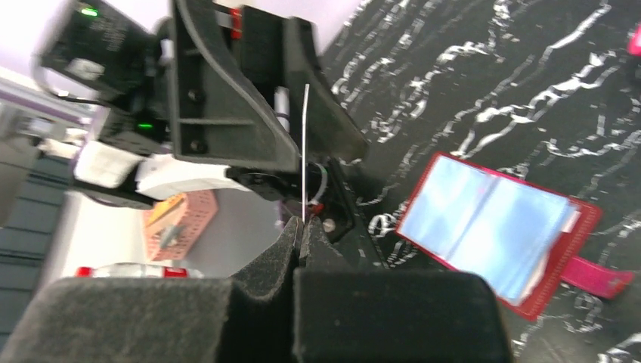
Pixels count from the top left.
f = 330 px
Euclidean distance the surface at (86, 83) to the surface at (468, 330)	29 cm
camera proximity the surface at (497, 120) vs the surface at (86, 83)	the surface at (86, 83)
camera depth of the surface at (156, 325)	3 cm
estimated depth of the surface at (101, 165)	41 cm
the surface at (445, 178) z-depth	34 cm
